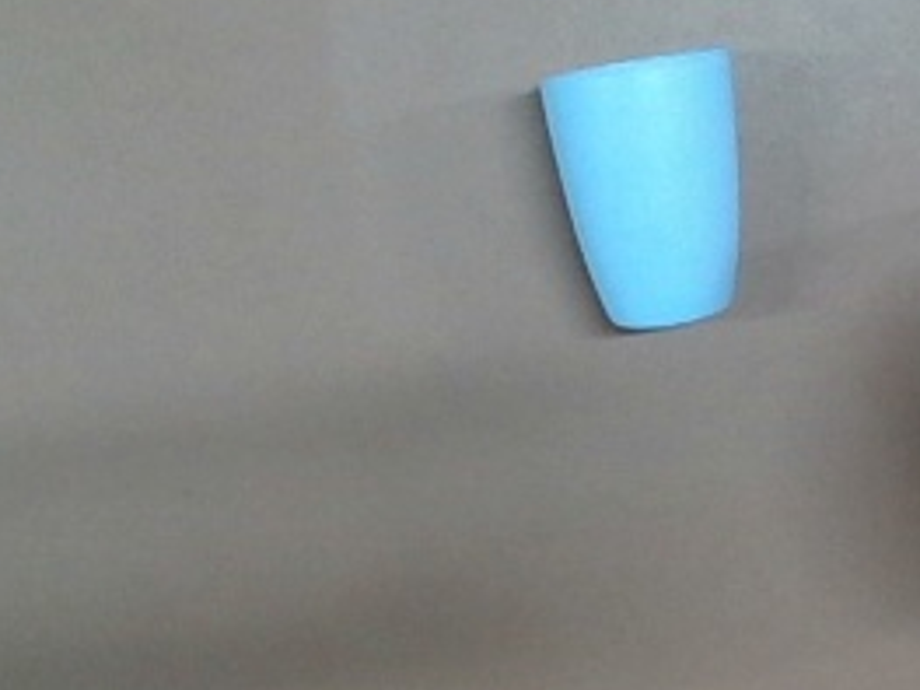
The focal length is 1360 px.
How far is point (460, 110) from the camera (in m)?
0.592
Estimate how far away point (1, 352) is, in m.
0.610
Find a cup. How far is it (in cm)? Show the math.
Location: (638, 131)
Edge pixels: (632, 59), (676, 322)
Size in pixels = √((676 − 632)² + (322 − 59)²) = 267 px
Physical size ≈ 10.6 cm
Distance = focal length × physical size / size in pixels = 1360 × 10.6 / 267 = 54.0 cm
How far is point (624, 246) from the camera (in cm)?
54.7
